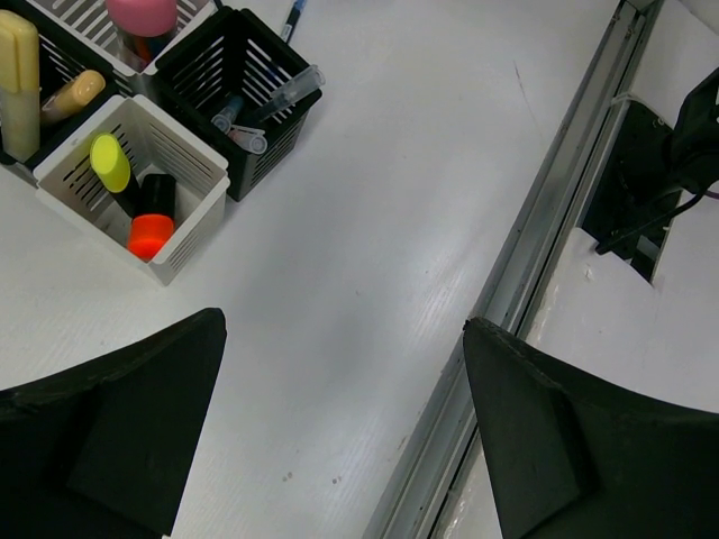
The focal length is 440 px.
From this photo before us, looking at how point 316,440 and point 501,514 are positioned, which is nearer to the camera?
point 501,514

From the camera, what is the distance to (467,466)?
40.9cm

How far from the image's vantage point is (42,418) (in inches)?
2.60

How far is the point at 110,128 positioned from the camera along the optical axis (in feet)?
0.886

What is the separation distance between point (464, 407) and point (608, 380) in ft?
0.577

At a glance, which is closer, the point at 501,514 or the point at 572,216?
the point at 501,514

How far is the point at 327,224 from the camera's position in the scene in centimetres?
40.4

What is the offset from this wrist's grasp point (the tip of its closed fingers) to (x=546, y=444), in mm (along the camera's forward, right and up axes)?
(-66, 42, -16)

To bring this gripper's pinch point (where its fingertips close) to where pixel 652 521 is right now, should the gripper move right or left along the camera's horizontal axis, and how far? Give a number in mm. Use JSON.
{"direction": "right", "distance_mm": 45}

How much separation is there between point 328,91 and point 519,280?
0.272 m

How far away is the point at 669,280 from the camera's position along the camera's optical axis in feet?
1.723

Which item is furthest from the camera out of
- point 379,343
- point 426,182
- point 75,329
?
point 426,182

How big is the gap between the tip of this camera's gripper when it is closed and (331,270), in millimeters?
250

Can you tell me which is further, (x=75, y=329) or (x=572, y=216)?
(x=572, y=216)

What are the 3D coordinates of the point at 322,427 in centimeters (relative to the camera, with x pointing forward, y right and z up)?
(37.5, -3.1, -13.1)

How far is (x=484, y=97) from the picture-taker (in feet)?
1.580

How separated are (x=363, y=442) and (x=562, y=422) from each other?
13.06 inches

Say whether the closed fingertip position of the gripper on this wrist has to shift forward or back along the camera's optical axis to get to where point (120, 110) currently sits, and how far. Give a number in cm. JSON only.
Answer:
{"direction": "forward", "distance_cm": 11.8}

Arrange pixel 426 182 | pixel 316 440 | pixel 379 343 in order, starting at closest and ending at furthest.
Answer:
pixel 316 440 < pixel 379 343 < pixel 426 182

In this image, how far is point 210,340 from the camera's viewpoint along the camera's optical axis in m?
0.137

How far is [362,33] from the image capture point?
17.54 inches

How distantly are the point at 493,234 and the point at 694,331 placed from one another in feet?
0.966

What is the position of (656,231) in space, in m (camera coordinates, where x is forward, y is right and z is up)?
(0.534, 0.363, 0.051)

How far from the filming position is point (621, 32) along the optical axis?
0.583 metres

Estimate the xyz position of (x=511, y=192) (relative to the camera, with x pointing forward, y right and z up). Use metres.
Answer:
(0.474, 0.164, 0.087)

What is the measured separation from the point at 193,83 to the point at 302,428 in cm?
28.4

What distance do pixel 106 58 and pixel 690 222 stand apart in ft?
2.113
